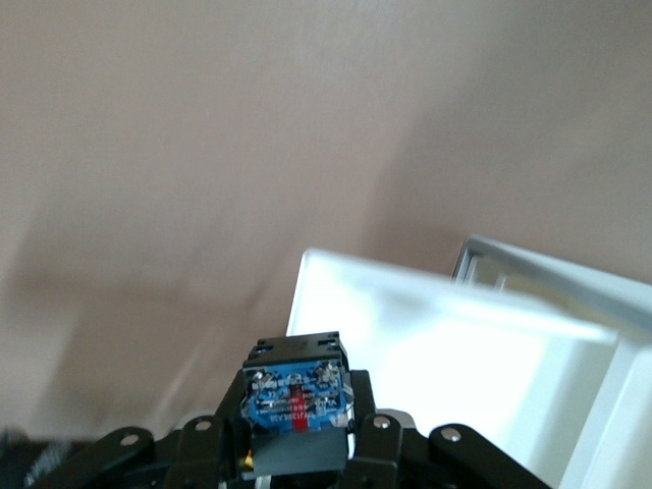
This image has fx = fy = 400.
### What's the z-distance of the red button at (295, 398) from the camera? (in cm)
Around 13.2 centimeters.

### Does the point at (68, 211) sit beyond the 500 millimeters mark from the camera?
no

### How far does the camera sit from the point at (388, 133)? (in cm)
Close to 37.5 centimeters.

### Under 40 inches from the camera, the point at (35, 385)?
yes

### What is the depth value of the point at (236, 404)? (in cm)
13.1 centimeters.

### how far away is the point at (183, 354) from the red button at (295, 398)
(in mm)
That's roughly 322 millimeters.

